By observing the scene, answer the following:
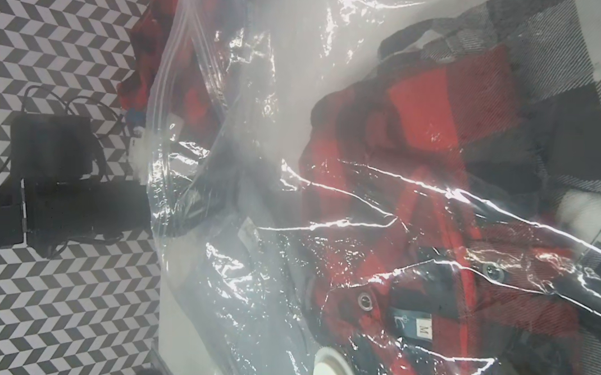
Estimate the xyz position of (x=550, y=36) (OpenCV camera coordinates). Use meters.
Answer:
(0.123, -0.070, 0.185)

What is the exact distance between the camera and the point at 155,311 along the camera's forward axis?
838mm

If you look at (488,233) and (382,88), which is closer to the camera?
(488,233)

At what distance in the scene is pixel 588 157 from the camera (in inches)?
6.93

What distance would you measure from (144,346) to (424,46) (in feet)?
2.790

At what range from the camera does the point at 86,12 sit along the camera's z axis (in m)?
0.669

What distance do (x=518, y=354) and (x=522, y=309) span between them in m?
0.020

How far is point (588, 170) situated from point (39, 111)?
76.4cm

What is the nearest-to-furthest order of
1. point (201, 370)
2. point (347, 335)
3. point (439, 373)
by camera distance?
point (439, 373)
point (347, 335)
point (201, 370)

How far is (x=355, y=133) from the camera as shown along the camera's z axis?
0.248 metres

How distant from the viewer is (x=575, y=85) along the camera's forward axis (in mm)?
179

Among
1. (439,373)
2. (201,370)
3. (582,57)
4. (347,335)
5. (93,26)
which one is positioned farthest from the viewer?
(93,26)

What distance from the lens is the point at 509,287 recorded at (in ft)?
0.634

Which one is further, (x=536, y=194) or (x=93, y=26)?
(x=93, y=26)

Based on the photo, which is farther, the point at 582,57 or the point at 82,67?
the point at 82,67

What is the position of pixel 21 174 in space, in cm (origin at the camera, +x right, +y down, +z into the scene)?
(-28.8, -1.3, 38.0)

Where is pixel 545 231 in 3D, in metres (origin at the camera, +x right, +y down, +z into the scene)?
(0.114, 0.018, 0.182)

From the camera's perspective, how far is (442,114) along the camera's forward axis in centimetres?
20.6

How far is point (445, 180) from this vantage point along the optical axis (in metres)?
0.205

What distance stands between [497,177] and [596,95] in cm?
5.3

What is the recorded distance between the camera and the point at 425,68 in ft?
0.710

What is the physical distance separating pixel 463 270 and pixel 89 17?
75.4cm

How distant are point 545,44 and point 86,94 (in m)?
0.732
